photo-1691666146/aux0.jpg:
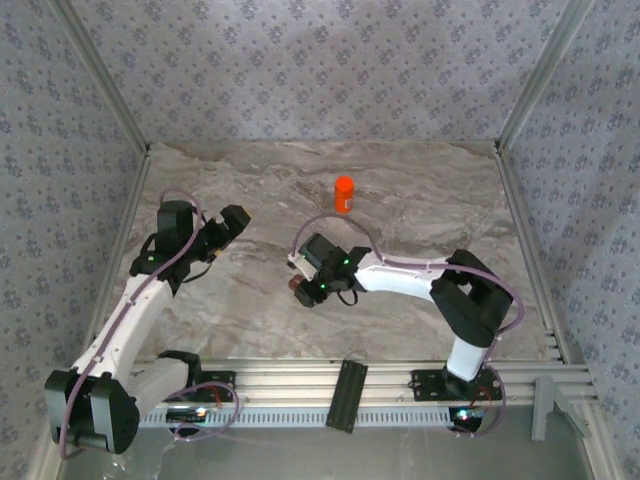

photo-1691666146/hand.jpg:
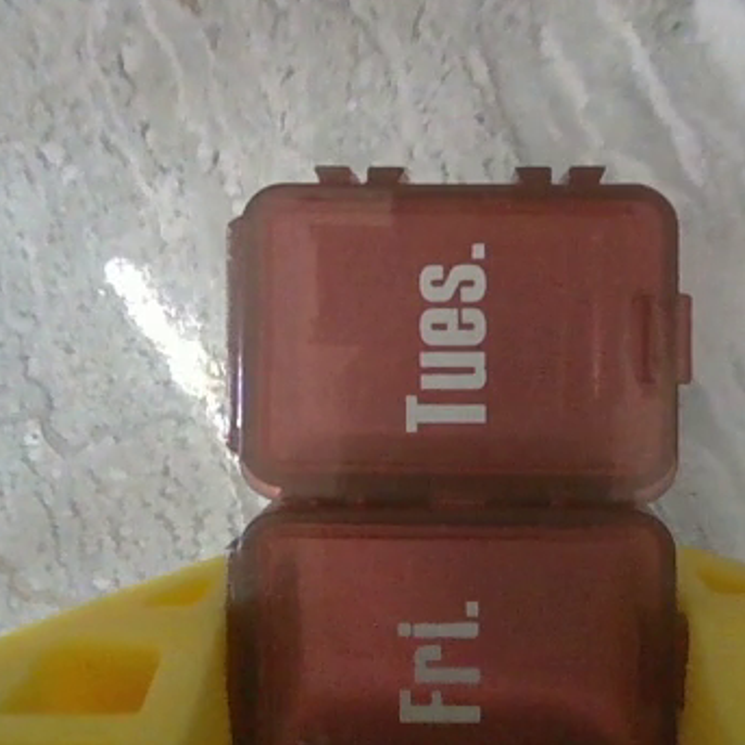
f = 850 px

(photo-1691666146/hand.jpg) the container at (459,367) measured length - 0.040 metres
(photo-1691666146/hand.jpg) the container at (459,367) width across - 0.027 metres
